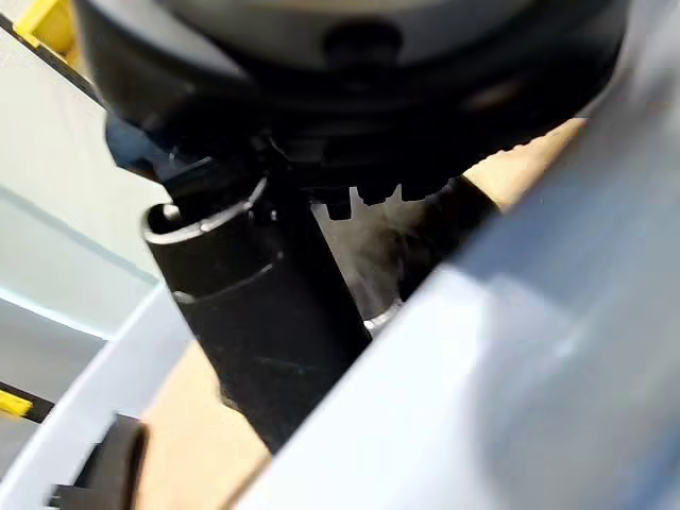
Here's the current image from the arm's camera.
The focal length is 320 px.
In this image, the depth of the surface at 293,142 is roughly 0.056 metres.
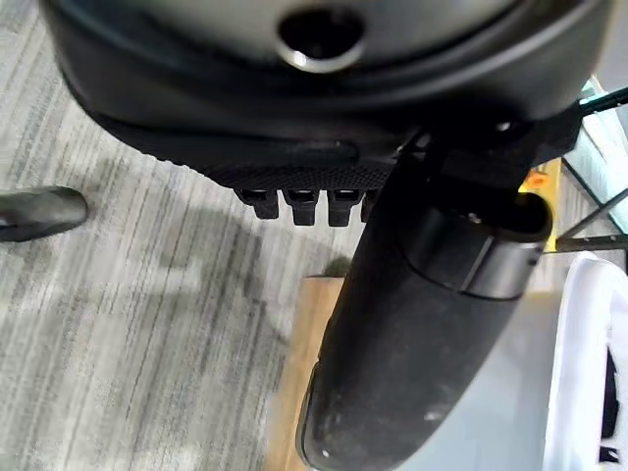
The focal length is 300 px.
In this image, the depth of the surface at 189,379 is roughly 0.478 metres.
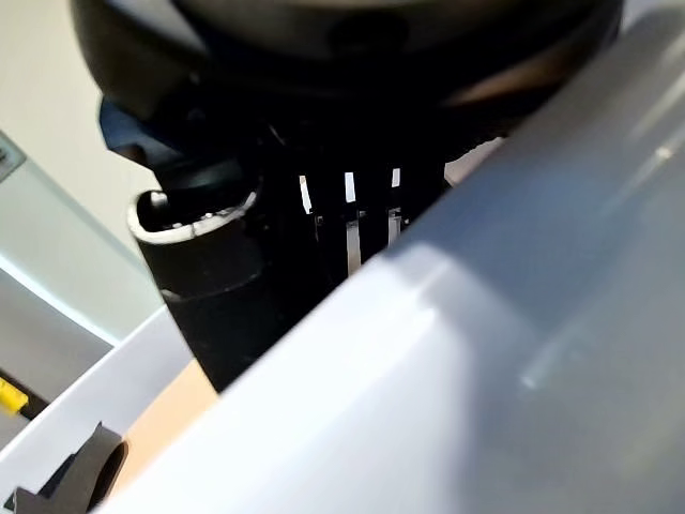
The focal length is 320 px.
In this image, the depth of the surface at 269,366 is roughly 0.071 metres.
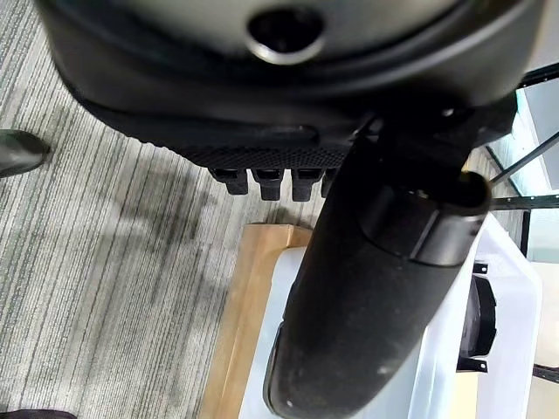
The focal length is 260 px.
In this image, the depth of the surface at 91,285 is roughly 0.436 metres.
